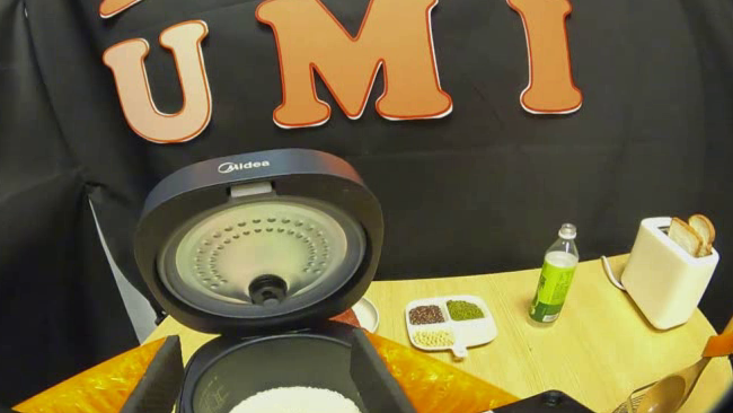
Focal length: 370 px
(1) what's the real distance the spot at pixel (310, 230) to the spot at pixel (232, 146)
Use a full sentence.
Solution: Measured in 3D, the distance from the spot at pixel (310, 230) to the spot at pixel (232, 146) is 52.0 centimeters.
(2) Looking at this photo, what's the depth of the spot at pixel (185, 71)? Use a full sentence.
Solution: Measured from the camera, the spot at pixel (185, 71) is 67.2 centimeters away.
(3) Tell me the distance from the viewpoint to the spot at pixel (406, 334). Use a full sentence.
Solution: The spot at pixel (406, 334) sits 60.2 centimeters from the camera.
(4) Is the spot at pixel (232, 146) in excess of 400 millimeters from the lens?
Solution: Yes.
